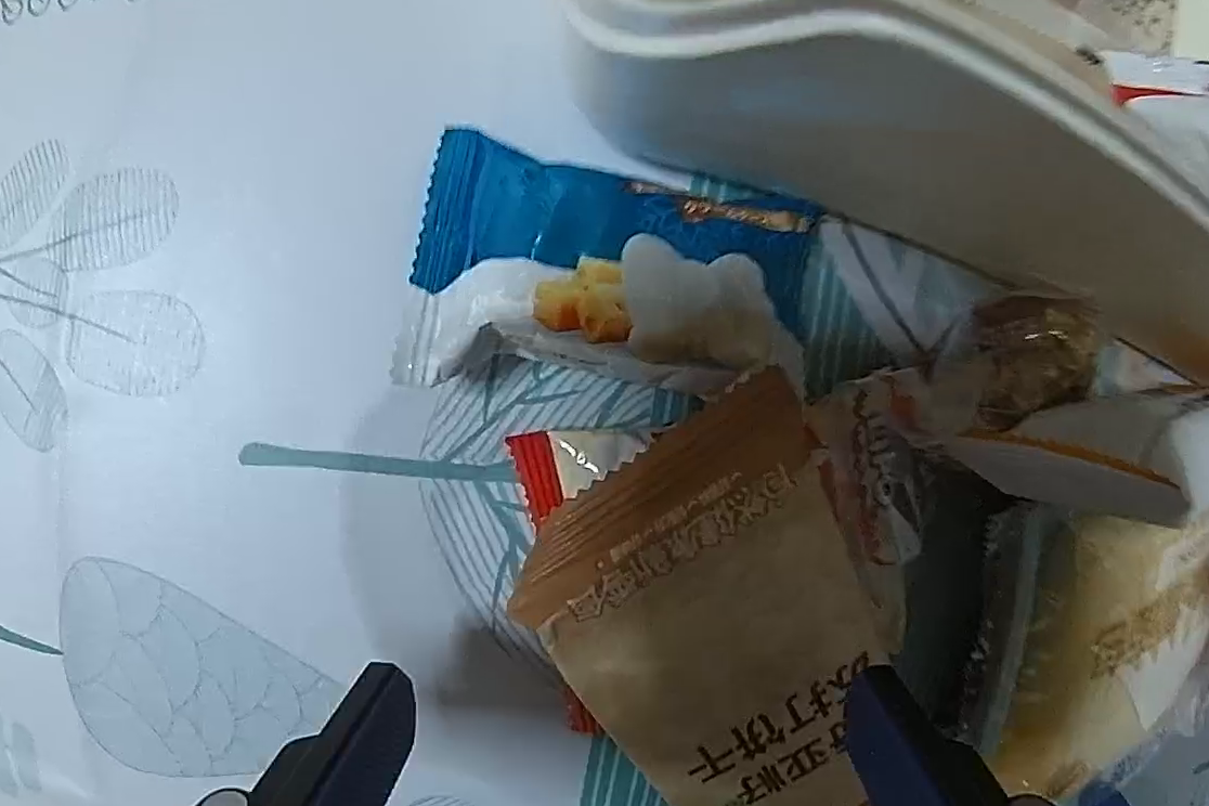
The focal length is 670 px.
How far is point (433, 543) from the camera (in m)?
0.126
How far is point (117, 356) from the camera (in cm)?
10.7
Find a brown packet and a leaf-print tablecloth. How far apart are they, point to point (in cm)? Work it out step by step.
Brown packet: pixel (711, 653), depth ≈ 11.0 cm
Leaf-print tablecloth: pixel (193, 309), depth ≈ 10.8 cm
Gap in the image plane ≈ 11.9 cm
Depth gap = 11.0 - 10.8 = 0.2 cm
Distance = √(gap in the image plane² + depth gap²) = √(11.9² + 0.2²) = 11.9 cm
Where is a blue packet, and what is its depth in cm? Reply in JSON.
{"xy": [606, 245], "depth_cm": 11.1}
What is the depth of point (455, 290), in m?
0.101
